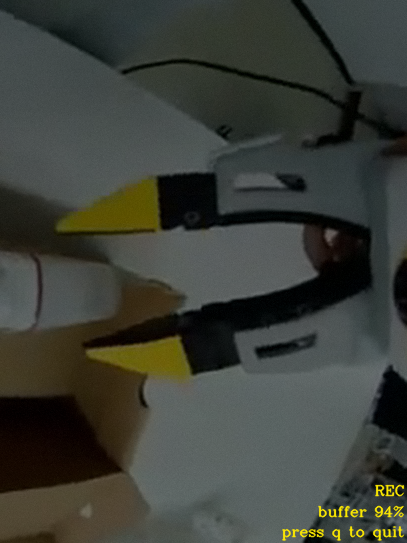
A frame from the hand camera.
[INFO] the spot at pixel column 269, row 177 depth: 6 in
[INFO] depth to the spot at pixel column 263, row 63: 65 in
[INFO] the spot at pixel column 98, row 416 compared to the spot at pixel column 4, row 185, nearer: the spot at pixel column 4, row 185
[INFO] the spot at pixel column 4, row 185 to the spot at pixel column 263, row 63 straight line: 65 in
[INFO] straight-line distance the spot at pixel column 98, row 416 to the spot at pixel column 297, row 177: 11 in
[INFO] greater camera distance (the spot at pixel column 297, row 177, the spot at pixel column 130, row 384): the spot at pixel column 130, row 384
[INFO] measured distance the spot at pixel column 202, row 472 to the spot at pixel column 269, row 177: 22 in
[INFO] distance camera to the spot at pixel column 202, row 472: 23 in
